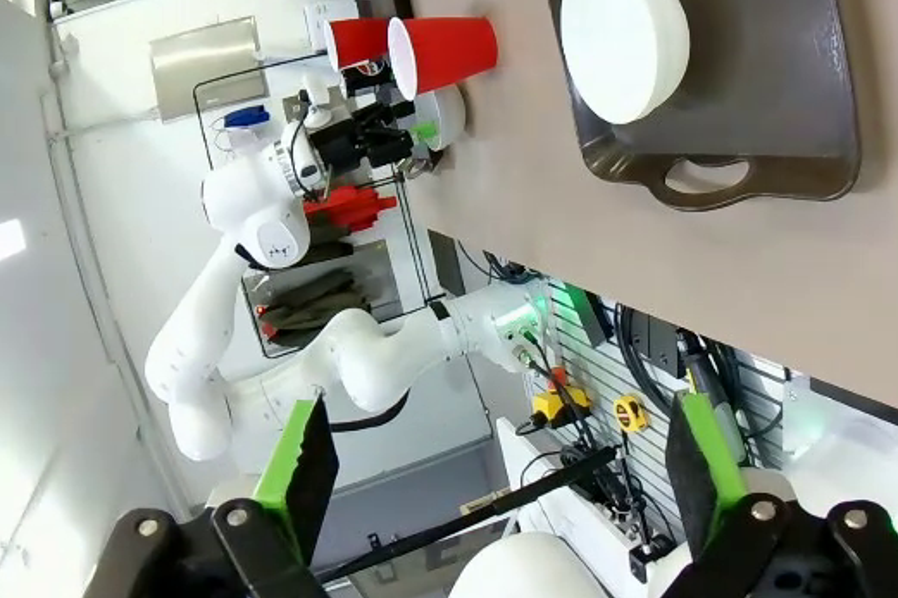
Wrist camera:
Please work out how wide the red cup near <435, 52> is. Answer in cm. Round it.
8
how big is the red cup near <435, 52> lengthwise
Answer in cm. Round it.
12
